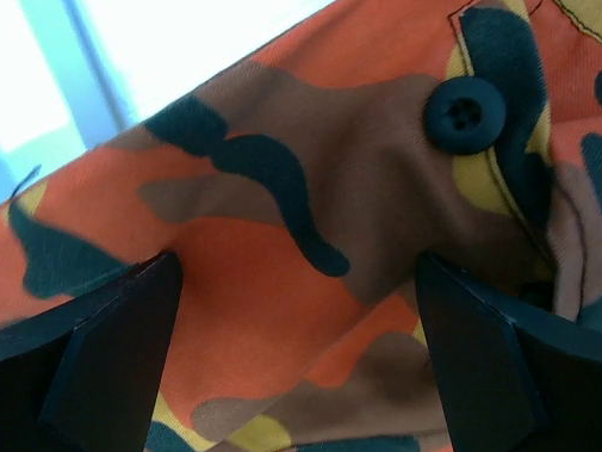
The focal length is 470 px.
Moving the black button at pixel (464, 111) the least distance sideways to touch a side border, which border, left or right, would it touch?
Right
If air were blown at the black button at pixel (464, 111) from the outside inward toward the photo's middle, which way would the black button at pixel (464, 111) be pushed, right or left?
Left
